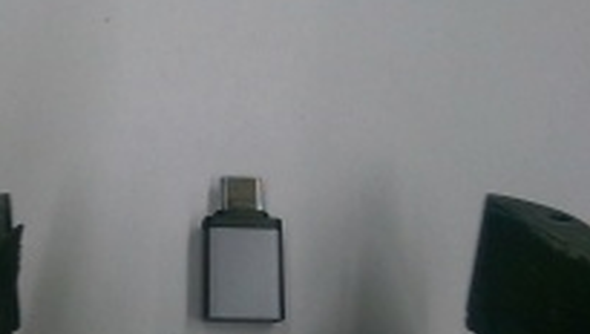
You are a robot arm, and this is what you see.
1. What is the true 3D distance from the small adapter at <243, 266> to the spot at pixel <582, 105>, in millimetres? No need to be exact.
About 84 mm.
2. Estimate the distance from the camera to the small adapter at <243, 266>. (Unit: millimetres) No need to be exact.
About 110 mm.
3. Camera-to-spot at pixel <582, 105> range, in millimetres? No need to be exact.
About 146 mm.
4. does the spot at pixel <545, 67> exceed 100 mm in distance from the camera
Yep.
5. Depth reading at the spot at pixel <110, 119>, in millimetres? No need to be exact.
About 120 mm.
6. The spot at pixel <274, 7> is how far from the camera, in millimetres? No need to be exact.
About 137 mm.
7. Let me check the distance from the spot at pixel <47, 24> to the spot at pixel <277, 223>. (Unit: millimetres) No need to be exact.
About 63 mm.
